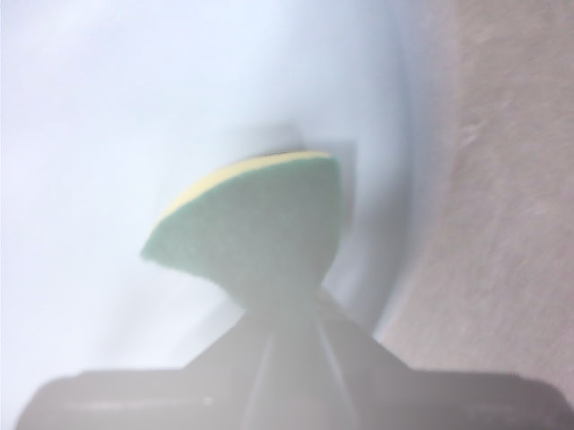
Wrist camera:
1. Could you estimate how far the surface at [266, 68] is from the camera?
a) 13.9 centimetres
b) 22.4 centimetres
a) 13.9 centimetres
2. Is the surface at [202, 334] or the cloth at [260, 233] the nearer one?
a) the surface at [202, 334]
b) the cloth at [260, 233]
b) the cloth at [260, 233]
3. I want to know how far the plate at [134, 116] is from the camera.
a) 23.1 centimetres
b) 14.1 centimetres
b) 14.1 centimetres
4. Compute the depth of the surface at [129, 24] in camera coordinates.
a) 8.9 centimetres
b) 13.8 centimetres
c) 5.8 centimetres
b) 13.8 centimetres
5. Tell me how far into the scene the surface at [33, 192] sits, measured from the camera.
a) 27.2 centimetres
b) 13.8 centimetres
b) 13.8 centimetres
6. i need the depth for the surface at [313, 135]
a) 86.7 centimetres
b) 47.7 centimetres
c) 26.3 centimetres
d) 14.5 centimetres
d) 14.5 centimetres
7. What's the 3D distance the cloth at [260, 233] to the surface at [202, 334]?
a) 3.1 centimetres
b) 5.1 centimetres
b) 5.1 centimetres
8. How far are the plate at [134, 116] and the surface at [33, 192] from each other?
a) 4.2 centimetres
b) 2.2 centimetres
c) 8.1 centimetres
a) 4.2 centimetres
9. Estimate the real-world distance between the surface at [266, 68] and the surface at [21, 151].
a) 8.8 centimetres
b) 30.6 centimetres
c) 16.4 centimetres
a) 8.8 centimetres
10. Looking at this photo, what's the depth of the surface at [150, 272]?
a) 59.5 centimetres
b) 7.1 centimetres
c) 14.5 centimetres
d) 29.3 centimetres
c) 14.5 centimetres
